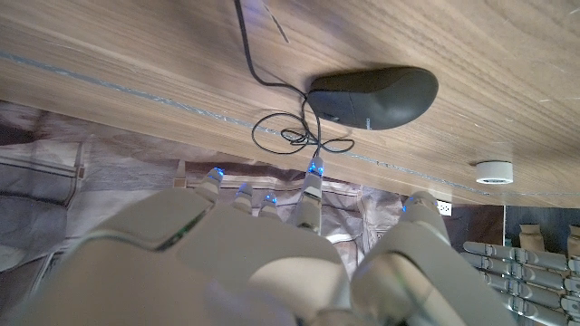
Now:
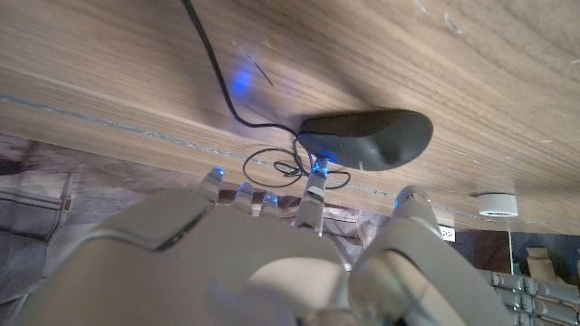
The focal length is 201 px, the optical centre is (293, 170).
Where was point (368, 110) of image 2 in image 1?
[377, 67]
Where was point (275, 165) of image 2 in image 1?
[282, 133]
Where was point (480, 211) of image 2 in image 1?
[477, 179]
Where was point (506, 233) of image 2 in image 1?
[501, 207]
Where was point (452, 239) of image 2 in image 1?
[449, 214]
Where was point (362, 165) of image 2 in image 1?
[369, 124]
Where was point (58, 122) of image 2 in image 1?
[71, 88]
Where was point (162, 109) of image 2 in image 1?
[177, 70]
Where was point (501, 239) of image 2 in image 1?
[496, 214]
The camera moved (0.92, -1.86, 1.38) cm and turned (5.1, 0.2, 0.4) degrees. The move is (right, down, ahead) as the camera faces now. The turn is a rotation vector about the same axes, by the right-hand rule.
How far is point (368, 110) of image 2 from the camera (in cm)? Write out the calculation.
Match in image 1: (377, 67)
Lens distortion: small, but non-square pixels can throw off triangulation
Depth by eye: about 15.0 cm
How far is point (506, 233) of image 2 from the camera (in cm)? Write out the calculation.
Match in image 1: (501, 207)
Lens distortion: small
Corrected for the turn = (501, 207) rotated by (-5.1, -0.2, -0.4) degrees = (504, 224)
Parallax in y = 224 - 233 = -9 px, too small to triangulate
Depth by eye: about 77.0 cm
